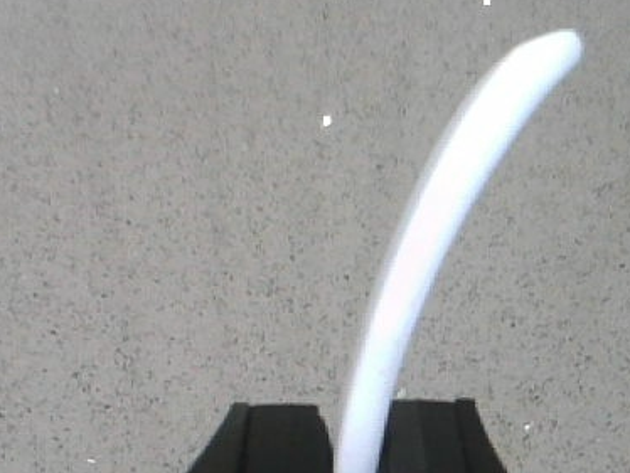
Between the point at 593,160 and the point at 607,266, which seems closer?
the point at 607,266

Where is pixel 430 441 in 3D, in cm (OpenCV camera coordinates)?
(1.4, 2.6, 10.3)

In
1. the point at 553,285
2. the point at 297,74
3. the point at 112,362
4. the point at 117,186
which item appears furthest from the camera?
the point at 297,74

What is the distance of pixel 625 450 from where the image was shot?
365 millimetres

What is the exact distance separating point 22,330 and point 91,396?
0.165ft

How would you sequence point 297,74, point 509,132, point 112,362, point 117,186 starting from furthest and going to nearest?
point 297,74
point 117,186
point 112,362
point 509,132

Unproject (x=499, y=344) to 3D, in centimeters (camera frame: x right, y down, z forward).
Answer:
(8.9, 5.2, 39.8)

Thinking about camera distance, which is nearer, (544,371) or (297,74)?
(544,371)

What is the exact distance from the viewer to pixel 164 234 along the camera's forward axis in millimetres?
435

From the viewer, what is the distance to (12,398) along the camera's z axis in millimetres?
375

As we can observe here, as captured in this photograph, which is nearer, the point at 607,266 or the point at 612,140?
the point at 607,266

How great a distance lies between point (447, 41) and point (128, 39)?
0.202 meters

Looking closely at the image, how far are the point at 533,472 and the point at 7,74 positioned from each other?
371 mm

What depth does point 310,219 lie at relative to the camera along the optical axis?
44.4 cm

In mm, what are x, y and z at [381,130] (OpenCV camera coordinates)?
(39, -62, 487)

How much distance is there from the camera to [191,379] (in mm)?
383

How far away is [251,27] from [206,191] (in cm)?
14.1

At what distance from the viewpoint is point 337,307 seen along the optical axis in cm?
41.0

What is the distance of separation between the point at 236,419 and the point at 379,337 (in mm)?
21

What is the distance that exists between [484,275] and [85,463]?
21.0cm

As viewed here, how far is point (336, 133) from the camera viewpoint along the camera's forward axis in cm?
48.4

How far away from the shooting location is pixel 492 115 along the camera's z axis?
0.100m

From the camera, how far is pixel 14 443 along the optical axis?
36.2 centimetres
